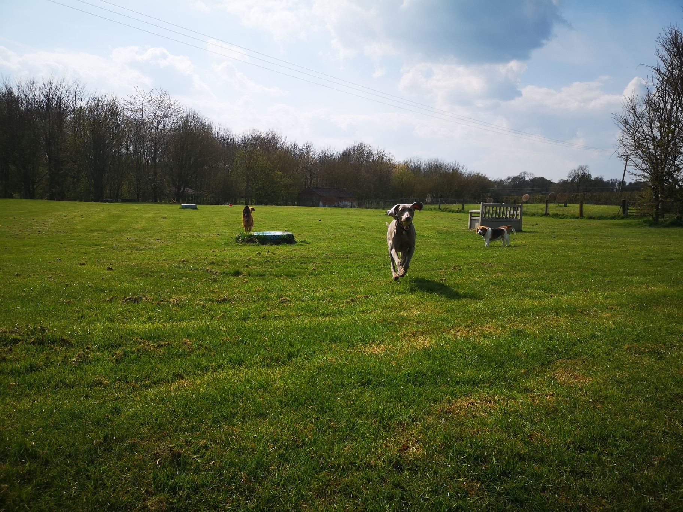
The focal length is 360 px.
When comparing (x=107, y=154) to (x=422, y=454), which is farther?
(x=107, y=154)

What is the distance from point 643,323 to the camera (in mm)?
5906

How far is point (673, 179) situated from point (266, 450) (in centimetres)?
3888

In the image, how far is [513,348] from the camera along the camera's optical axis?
498 centimetres

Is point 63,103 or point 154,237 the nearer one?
point 154,237

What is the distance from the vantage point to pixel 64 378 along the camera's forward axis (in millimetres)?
3973

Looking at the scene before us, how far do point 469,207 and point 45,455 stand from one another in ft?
180

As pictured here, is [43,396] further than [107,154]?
No

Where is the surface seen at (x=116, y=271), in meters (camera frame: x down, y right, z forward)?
(0.39, -5.79, 9.31)

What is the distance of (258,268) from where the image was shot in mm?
10164

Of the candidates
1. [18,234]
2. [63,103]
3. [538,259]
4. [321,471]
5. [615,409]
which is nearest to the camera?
[321,471]

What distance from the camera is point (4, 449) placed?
2.86m

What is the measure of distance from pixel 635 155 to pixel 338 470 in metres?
38.8

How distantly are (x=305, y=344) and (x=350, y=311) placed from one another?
1.70 meters

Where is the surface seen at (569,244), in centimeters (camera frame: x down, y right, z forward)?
(-48, 986, 1568)

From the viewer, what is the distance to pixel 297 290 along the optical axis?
317 inches

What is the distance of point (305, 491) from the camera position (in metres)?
2.62

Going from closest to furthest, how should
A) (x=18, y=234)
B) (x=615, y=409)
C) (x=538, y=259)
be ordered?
(x=615, y=409) < (x=538, y=259) < (x=18, y=234)

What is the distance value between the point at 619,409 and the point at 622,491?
1.20m

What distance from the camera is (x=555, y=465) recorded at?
9.44ft

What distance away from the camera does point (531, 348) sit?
4.96m

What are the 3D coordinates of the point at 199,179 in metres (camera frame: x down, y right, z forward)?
(-14.18, -26.39, 67.12)

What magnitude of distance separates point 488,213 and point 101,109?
203 ft
